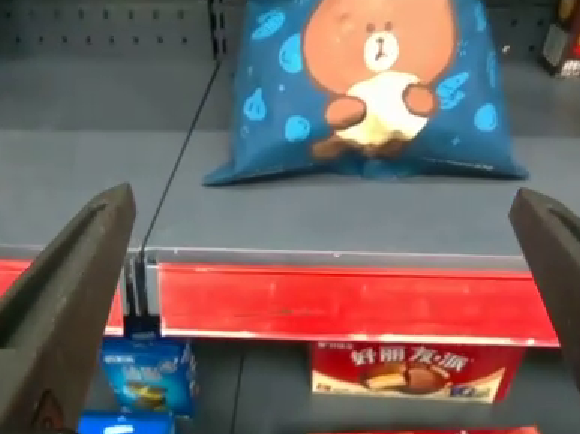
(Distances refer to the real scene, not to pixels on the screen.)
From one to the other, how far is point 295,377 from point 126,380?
0.211 metres

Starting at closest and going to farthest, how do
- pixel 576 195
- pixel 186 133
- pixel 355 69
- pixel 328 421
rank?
pixel 355 69 → pixel 576 195 → pixel 186 133 → pixel 328 421

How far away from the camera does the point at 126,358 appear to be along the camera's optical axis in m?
0.535

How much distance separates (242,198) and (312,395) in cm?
41.3

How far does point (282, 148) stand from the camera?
0.263m

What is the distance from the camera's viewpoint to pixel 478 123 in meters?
0.264

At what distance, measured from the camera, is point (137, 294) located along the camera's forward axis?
10.43 inches

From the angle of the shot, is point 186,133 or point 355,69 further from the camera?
point 186,133

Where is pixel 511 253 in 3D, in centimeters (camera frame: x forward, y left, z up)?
(25.0, -11.3, -1.9)

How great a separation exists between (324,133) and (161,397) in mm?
435

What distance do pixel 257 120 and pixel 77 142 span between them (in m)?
0.156

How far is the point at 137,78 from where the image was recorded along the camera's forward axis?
1.397 ft

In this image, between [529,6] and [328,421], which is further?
[328,421]

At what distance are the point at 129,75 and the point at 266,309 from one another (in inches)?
10.84

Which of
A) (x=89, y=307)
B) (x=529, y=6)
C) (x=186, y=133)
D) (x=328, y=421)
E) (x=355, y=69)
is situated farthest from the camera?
(x=328, y=421)

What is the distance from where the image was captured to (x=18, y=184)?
311mm

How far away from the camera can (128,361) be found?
1.763 feet

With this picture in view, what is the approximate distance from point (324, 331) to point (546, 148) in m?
0.202

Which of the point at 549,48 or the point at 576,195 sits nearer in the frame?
the point at 576,195

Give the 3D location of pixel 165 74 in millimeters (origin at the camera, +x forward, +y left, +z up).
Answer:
(429, 109, 125)

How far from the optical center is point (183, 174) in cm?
30.9

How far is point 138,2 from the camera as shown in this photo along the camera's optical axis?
0.436 metres

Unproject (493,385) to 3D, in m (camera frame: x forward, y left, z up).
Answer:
(0.594, -0.246, -0.205)
